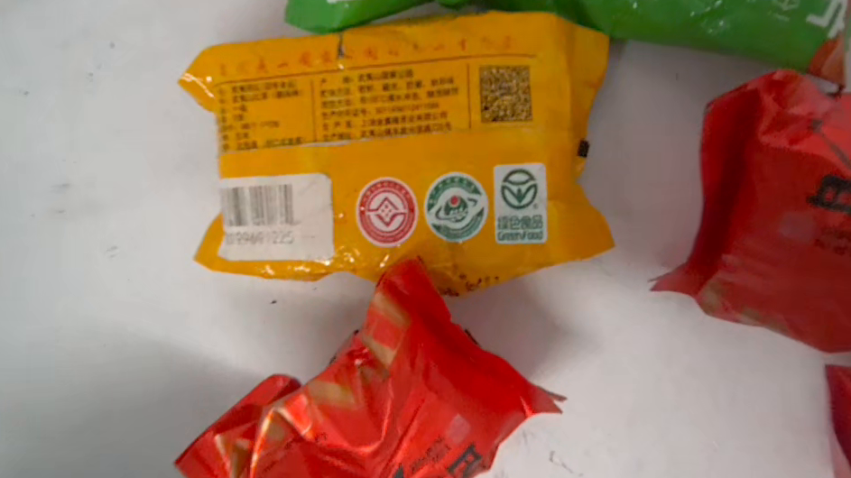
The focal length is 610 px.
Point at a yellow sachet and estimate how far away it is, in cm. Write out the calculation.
Pixel: (402, 137)
Edges: (219, 176), (584, 144)
Size in pixels = sqrt((584 - 219)**2 + (176 - 144)**2) = 366 px
Actual size ~ 9.2 cm
Distance from the camera = focal length * actual size / size in pixels = 610 * 9.2 / 366 = 15.3 cm
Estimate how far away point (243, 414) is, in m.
0.152
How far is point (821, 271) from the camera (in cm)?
11.9
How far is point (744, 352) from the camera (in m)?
0.154
